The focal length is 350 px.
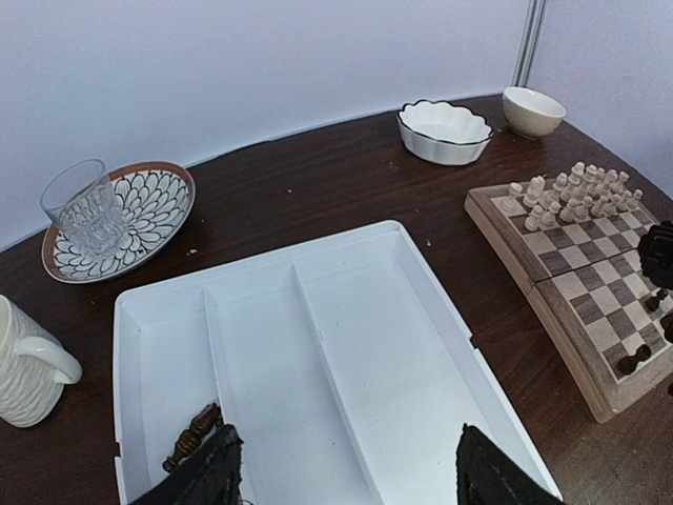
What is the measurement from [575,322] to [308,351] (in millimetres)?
237

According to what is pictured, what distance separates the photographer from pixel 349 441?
0.23m

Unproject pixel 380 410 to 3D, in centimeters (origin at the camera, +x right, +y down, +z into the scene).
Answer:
(2.5, 11.0, 24.7)

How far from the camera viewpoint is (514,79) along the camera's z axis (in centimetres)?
71.6

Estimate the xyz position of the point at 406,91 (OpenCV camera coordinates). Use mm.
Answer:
(111, -321, 603)

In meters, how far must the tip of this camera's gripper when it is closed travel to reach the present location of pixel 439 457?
0.17

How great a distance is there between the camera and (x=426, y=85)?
0.62m

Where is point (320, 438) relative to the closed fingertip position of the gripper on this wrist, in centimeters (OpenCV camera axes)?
(-2.0, 7.3, 14.0)

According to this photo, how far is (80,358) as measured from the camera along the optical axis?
0.27 metres

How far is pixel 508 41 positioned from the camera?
2.059 feet

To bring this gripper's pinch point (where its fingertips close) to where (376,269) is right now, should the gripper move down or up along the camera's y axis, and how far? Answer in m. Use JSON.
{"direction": "up", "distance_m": 0.047}

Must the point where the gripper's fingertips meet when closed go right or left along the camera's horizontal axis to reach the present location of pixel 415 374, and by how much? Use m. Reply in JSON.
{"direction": "right", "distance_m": 0.054}

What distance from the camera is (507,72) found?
0.69 metres

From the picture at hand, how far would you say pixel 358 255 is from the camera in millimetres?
324

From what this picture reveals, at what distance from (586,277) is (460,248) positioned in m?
0.14

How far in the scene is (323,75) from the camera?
1.658ft

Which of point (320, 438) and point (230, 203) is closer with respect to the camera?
point (320, 438)

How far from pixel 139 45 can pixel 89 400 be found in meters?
0.41

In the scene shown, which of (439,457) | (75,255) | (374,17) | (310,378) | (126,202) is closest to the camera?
(439,457)

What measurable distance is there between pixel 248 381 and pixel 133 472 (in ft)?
0.38

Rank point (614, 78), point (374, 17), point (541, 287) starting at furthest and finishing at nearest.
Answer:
point (614, 78) → point (374, 17) → point (541, 287)

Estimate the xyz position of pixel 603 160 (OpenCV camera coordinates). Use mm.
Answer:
(473, -190, 518)

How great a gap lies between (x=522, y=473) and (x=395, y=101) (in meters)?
0.65

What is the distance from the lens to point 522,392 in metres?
0.26

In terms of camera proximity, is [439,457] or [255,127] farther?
[255,127]

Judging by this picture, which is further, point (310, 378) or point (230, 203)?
point (230, 203)

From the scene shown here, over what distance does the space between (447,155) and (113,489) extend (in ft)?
1.68
